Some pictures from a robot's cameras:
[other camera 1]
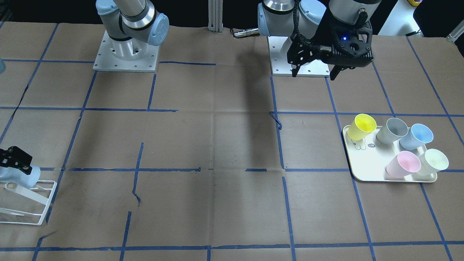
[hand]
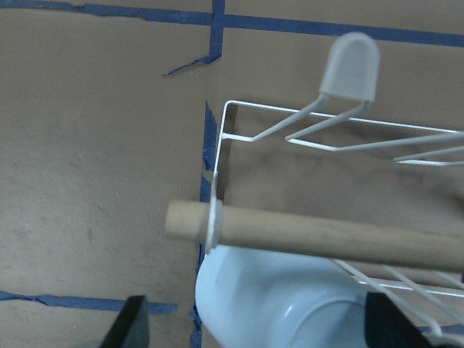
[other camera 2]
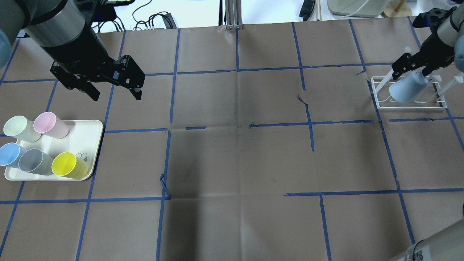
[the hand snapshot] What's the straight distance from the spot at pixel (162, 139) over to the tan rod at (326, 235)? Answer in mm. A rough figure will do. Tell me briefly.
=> About 198 millimetres apart.
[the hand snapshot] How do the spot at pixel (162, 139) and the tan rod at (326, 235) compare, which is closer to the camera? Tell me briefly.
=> The tan rod at (326, 235).
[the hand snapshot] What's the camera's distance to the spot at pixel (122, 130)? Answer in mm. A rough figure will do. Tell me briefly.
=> I'd estimate 287 millimetres.
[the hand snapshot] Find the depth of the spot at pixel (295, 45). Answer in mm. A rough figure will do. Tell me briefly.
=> The camera is 282 millimetres from the spot at pixel (295, 45).
